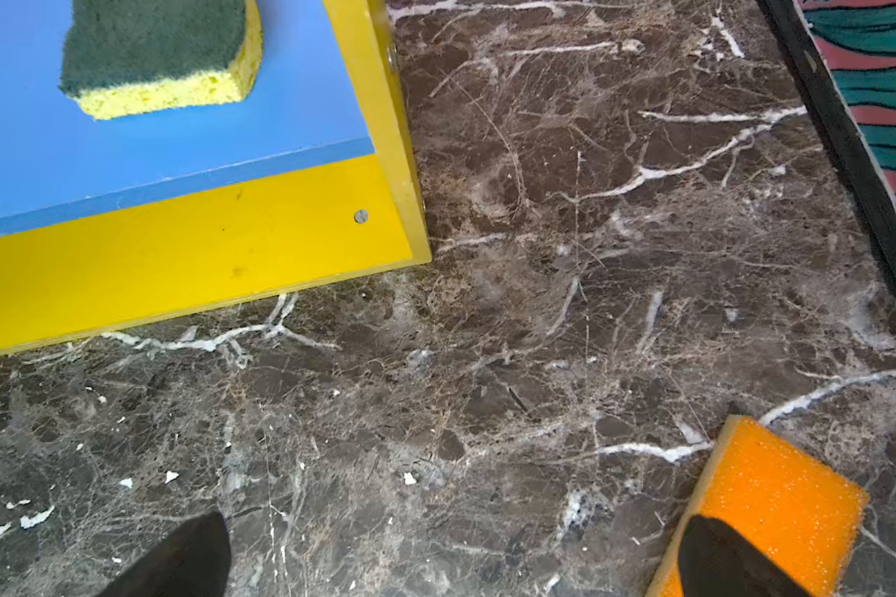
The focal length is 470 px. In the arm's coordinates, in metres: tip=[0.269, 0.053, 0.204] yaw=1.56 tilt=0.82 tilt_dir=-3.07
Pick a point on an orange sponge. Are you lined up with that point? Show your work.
Orange sponge: pixel (783, 503)
Where the gripper would land if lowered straight down: (475, 486)
Offset right in the image ≈ 0.163 m
Offset up in the image ≈ -0.007 m
Image right, in the arm's axes = (cos(yaw), sin(yaw)) = (cos(1.56), sin(1.56)) = (0.011, 1.000)
Image up, in the arm's axes = (-sin(yaw), cos(yaw)) = (-1.000, 0.011)
Move = offset right * image right + offset up * image up = 0.163 * (0.011, 1.000) + (-0.007) * (-1.000, 0.011) = (0.009, 0.163) m
Goal = tip + move = (0.269, 0.053) + (0.009, 0.163) = (0.278, 0.216) m
Length of the move = sqrt(0.009^2 + 0.163^2) = 0.163 m
Lined up (within 0.02 m)? 0.163 >= 0.02, so no
